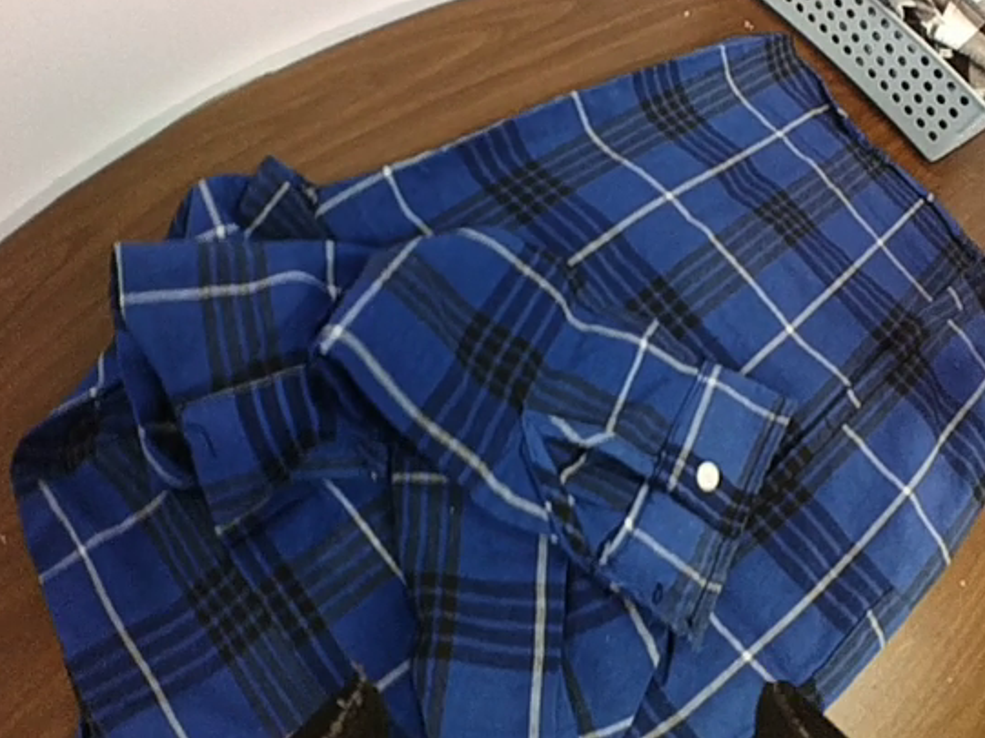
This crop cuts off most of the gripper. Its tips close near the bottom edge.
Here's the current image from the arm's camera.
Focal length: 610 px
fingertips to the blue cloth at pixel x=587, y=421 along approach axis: 18.5 cm.
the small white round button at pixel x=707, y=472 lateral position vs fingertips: Right 6.6 cm.
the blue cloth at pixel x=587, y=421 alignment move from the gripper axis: Right 0.8 cm, down 3.7 cm.
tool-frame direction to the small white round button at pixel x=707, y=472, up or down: Down.
